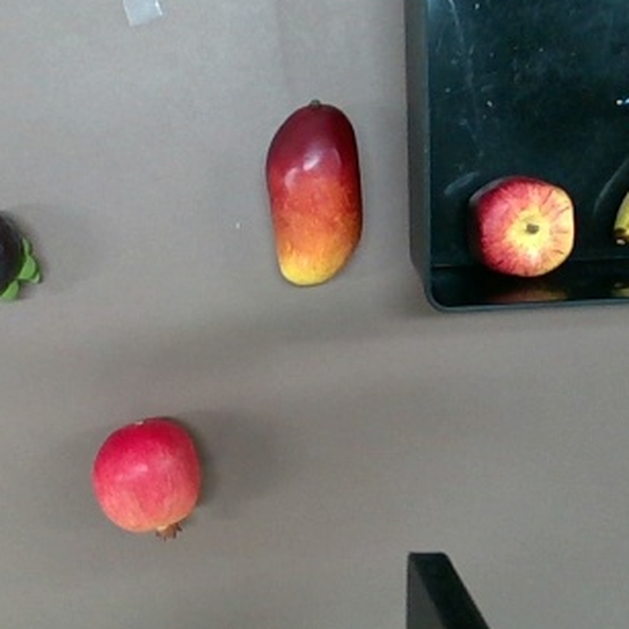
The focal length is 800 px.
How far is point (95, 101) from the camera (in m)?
0.563
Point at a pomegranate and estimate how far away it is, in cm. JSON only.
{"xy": [146, 478], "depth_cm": 54.3}
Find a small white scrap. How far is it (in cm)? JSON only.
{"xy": [142, 3], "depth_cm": 55.0}
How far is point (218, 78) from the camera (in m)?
0.558
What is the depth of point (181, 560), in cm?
62.4
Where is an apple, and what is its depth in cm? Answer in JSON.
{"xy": [523, 228], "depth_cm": 50.9}
